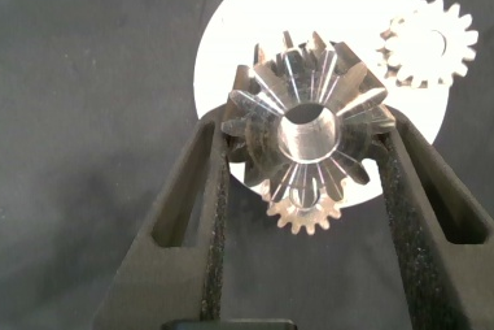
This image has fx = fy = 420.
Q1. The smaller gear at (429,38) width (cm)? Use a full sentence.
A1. The breadth of the smaller gear at (429,38) is about 4.2 cm.

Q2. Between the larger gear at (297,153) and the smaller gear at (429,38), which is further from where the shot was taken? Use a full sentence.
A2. Of the smaller gear at (429,38) and the larger gear at (297,153), the more remote from the camera is the smaller gear.

